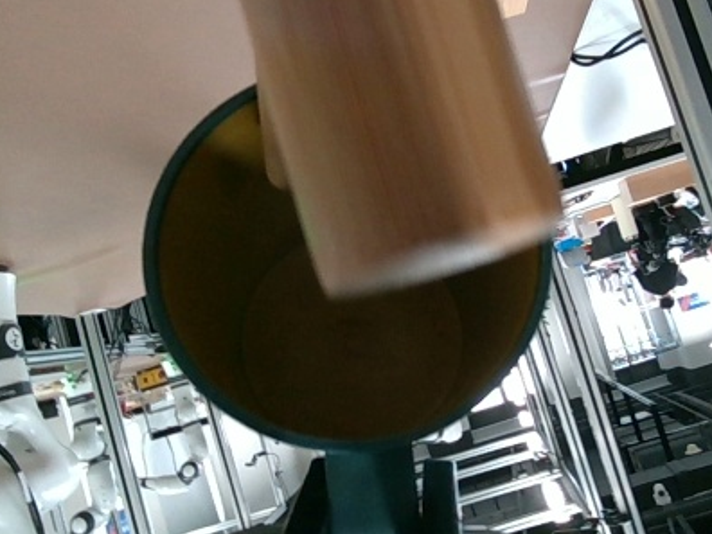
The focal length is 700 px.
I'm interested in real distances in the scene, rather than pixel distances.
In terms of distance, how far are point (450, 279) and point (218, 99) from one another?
2.040 ft

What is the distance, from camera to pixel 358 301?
18.2 cm

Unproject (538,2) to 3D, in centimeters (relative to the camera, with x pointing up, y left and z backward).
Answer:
(27.9, -19.3, -71.7)

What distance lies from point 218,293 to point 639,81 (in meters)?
1.150

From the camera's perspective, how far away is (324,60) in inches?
5.12

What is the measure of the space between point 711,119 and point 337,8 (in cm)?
43.9

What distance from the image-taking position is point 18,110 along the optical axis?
2.147 feet

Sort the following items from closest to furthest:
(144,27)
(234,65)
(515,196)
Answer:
(515,196), (144,27), (234,65)

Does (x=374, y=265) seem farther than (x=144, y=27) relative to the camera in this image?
No

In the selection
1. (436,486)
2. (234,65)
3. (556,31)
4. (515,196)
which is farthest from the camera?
(556,31)

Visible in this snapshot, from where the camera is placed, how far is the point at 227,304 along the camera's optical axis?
16.2 cm

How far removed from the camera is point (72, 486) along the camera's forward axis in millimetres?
1220

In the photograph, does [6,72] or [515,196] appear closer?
[515,196]

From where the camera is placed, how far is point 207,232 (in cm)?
15.0

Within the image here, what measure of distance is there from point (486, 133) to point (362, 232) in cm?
2.6

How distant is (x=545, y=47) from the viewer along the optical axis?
2.792ft

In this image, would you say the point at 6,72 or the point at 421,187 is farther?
the point at 6,72

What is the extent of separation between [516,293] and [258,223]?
6.4 centimetres

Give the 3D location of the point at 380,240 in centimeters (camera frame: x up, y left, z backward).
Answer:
(0.5, -0.4, -11.7)

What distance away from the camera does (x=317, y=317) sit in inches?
7.08

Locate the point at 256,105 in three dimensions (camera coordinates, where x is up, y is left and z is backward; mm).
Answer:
(34, 20, -147)

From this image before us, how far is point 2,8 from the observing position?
1.636ft

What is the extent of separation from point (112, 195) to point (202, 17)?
0.447 metres
